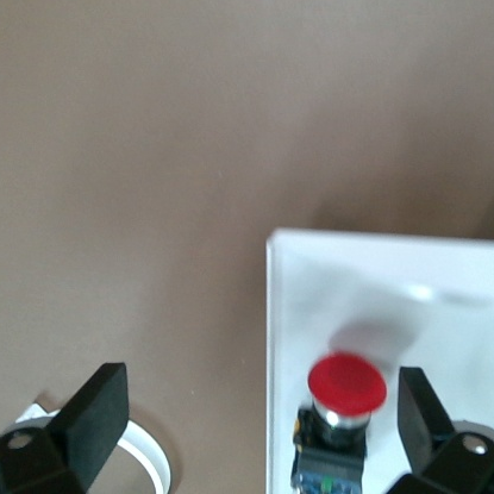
> I'm curious how wide the red cap is. Answer in millimetres.
About 33 mm across.
